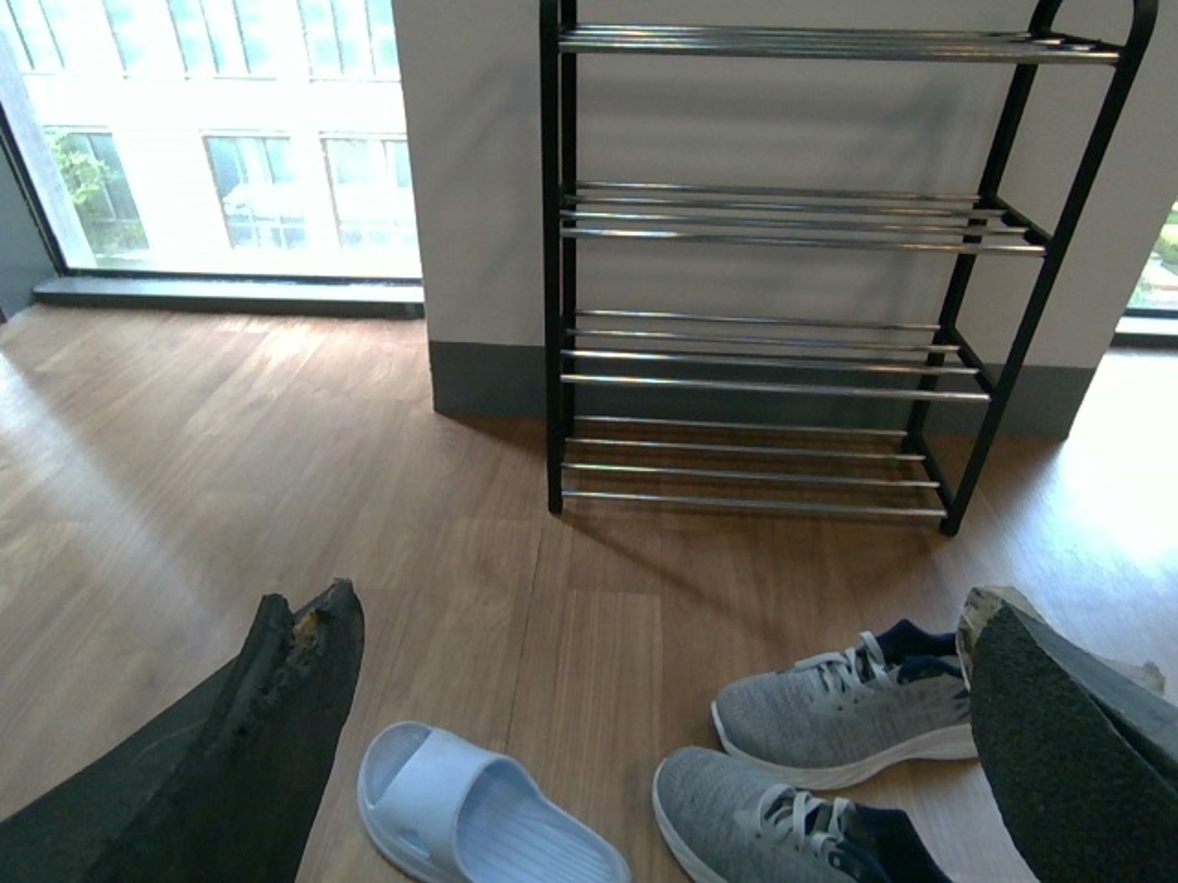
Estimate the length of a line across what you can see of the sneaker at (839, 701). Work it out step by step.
Actual size ≈ 10.1 cm
Endpoints: (828, 654), (858, 781)
Apparent size = √((858 − 828)² + (781 − 654)²) = 130 px
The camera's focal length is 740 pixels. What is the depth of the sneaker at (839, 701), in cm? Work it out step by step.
Depth = focal length × actual size / apparent size = 740 × 10.1 / 130 = 57.5 cm
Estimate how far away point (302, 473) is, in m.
0.976
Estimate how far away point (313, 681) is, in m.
0.083
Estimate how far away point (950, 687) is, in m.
0.589
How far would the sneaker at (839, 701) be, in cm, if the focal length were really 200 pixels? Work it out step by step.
Depth = focal length × actual size / apparent size = 200 × 10.1 / 130 = 15.5 cm
